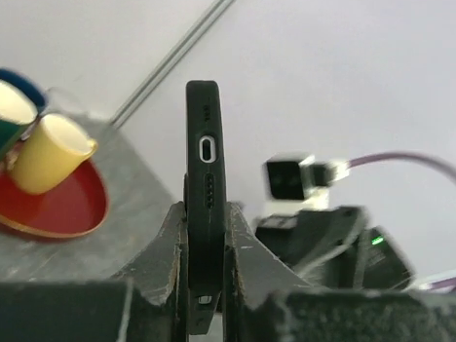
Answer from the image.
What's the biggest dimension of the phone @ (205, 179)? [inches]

3.5 in.

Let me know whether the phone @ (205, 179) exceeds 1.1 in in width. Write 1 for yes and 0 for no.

0

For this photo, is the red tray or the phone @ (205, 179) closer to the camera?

The phone.

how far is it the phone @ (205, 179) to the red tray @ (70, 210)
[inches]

21.2 in.

